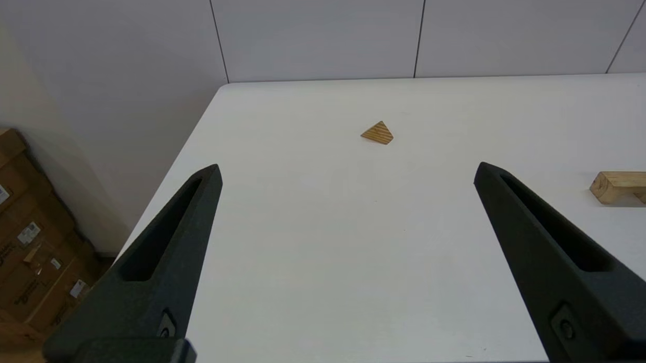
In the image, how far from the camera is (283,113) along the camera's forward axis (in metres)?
0.618

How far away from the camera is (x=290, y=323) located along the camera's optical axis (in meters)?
0.304

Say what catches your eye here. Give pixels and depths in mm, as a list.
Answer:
- bench (624,181): 388 mm

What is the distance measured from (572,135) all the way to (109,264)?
1.475 metres

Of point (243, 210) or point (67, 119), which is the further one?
point (67, 119)

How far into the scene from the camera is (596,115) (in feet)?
1.890

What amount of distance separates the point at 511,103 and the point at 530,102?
3.7cm

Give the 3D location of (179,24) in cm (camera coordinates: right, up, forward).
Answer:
(-28.3, 30.8, 66.9)

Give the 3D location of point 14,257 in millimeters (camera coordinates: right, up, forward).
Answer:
(-829, -205, 910)

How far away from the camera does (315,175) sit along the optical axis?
47.3cm

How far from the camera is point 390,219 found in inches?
15.81

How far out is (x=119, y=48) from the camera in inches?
27.71

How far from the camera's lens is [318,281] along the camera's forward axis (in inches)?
13.31

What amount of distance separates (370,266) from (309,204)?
118 mm

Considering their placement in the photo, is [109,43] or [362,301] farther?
[109,43]

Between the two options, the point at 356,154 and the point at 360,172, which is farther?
the point at 356,154

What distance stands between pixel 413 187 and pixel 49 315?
3.941ft

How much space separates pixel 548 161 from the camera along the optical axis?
47.9 cm
